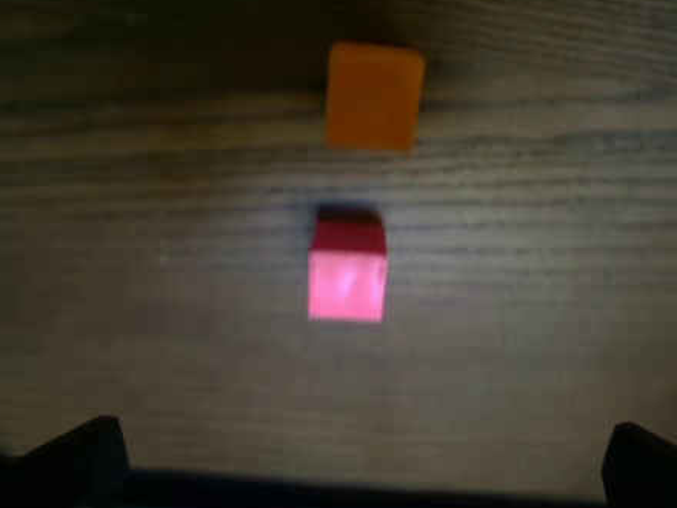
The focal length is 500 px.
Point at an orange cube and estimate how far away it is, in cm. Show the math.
Pixel: (374, 71)
Edge pixels: (371, 148), (378, 45)
Apparent span = √((378 − 371)² + (148 − 45)²) = 103 px
Actual span ≈ 2.7 cm
Depth = focal length × actual span ÷ apparent span = 500 × 2.7 ÷ 103 = 13.1 cm
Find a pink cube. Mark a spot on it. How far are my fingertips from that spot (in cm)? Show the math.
Where the fingertips would meet: pixel (359, 452), depth ≈ 9.6 cm
Pink cube: pixel (346, 259), depth ≈ 15.7 cm
Ahead = object depth − fingertip depth = 15.7 − 9.6 = 6.1 cm
Right of the fingertips ≈ -0.4 cm
Down from the fingertips ≈ -3.8 cm
Distance = √(ahead² + right² + down²) = √(6.1² + (-0.4)² + (-3.8)²) = 7.2 cm
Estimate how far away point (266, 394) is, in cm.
22.2
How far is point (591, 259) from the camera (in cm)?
19.0
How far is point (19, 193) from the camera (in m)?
0.176
